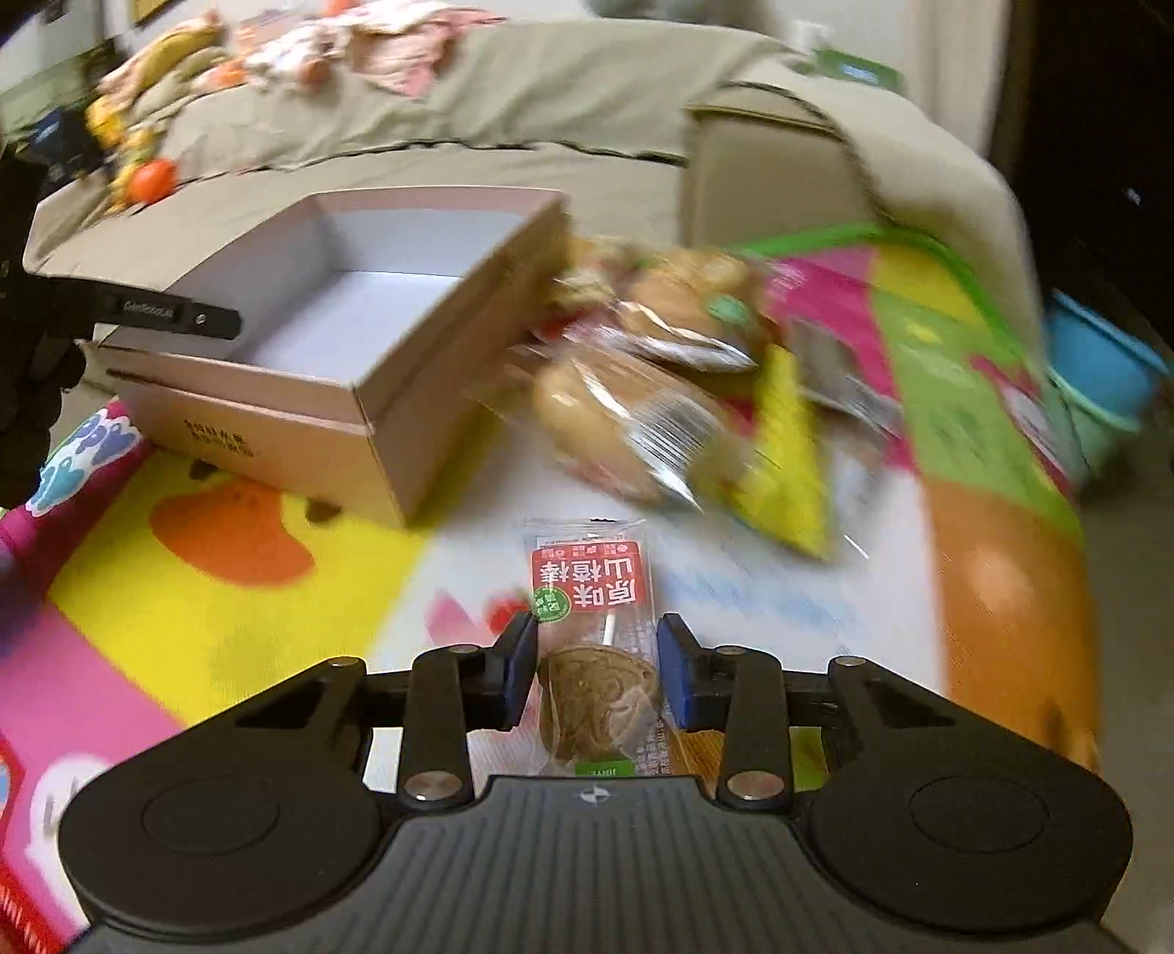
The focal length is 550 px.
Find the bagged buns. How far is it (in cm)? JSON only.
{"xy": [624, 419], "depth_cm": 19.3}
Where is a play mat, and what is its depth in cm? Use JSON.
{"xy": [221, 580], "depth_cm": 18.7}
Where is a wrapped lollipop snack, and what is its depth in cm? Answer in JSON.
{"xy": [595, 588], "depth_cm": 15.0}
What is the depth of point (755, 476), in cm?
19.2
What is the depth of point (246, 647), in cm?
17.0
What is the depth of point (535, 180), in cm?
73.4
